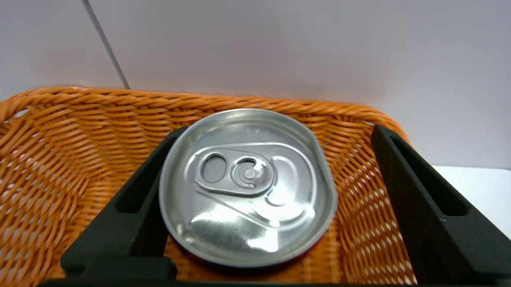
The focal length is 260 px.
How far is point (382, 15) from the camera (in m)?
0.148
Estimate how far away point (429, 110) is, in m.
0.217
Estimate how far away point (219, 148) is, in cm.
8.8
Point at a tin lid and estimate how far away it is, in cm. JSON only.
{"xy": [249, 194], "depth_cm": 7.8}
